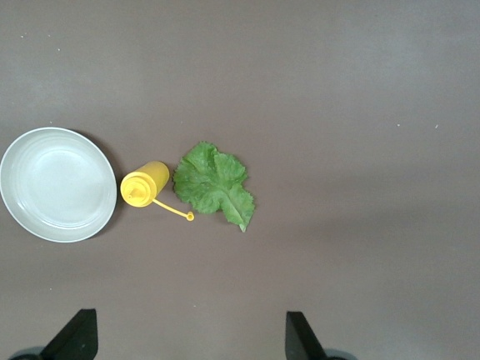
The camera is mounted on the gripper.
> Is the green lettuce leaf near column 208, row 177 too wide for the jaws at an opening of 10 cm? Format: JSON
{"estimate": true}
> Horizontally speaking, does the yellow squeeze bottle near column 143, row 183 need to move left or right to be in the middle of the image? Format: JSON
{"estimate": "right"}
